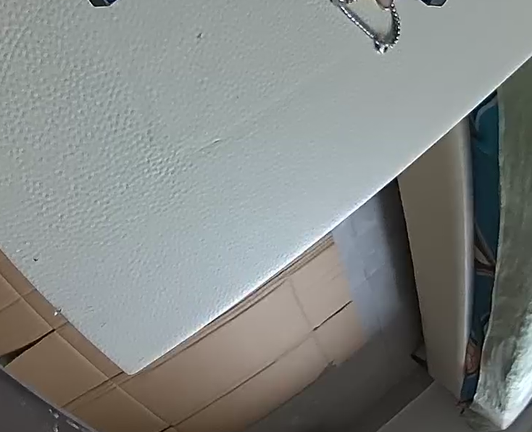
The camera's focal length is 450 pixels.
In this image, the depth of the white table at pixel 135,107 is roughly 15.0 cm.
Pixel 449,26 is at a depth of 22.1 cm.
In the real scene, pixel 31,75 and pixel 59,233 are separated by 5.9 cm, point to point.
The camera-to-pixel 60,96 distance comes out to 13.3 cm.
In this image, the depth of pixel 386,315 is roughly 125.0 cm.
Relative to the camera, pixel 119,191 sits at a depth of 16.1 cm.
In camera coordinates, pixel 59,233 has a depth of 15.5 cm.
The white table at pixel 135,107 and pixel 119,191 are 3.2 cm apart.
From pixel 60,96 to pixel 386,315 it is 123.5 cm.
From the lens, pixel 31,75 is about 12.4 cm away.
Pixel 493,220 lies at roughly 65.1 cm from the camera.
